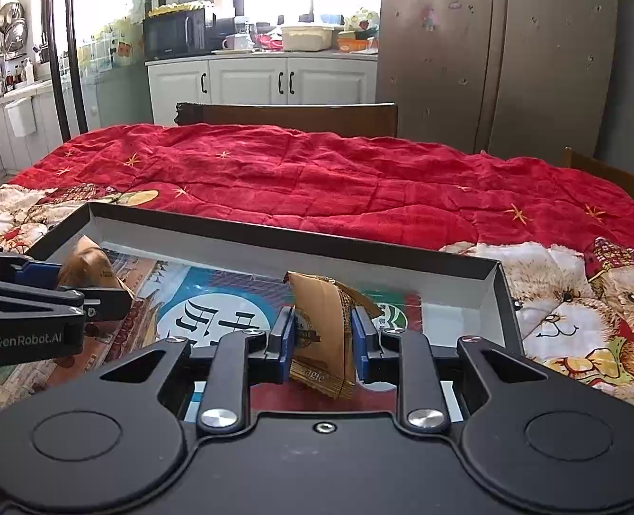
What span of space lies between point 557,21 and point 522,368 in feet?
4.466

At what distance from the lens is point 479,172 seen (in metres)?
0.396

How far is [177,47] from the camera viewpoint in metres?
1.608

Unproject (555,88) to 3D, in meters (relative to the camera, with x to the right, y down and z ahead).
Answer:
(0.862, -0.592, 0.947)

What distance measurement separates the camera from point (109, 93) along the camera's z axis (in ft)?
5.445

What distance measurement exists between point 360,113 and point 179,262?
1.601ft

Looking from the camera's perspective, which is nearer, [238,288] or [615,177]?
[238,288]

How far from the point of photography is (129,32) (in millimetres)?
1599

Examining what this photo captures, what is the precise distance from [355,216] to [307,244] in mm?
99

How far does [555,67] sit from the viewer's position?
90.5cm

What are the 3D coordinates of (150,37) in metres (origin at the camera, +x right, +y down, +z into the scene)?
(-0.996, -1.270, 1.612)

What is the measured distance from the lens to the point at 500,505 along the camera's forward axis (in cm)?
3.6

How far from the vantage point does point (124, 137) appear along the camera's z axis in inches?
19.44

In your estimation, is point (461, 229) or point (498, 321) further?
point (461, 229)

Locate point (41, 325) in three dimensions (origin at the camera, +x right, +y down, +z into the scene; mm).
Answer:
(-104, 28, 102)

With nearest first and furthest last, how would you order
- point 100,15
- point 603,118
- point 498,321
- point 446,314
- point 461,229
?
1. point 498,321
2. point 446,314
3. point 461,229
4. point 603,118
5. point 100,15

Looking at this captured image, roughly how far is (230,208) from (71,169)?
307 millimetres

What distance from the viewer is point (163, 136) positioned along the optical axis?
485 mm

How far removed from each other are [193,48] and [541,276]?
6.423 feet

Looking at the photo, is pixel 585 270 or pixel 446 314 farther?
pixel 585 270

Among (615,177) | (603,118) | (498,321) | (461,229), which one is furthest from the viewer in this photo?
(603,118)

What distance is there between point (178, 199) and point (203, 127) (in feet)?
0.700

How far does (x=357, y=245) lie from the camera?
21.8 cm
